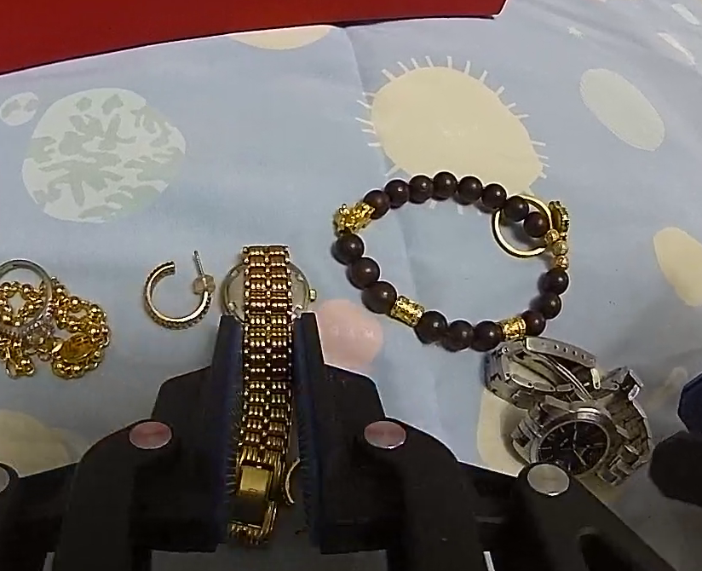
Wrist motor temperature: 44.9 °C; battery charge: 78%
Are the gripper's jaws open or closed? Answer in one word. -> Open
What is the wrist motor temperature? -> 44.9 °C
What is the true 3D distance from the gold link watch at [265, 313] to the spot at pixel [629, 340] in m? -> approx 0.114 m
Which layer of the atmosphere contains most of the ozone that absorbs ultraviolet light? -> The stratosphere
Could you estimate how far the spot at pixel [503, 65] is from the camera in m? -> The depth is 0.198 m.
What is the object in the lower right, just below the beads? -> A silver watch with a dark face
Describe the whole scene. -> Several pieces of jewelry and watches are laid out on a light blue cloth printed with planet-like shapes. Black gripper jaws reach in from the bottom, and part of a flat red object shows along the top edge.
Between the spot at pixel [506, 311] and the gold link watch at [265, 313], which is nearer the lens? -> The gold link watch at [265, 313] is closest.
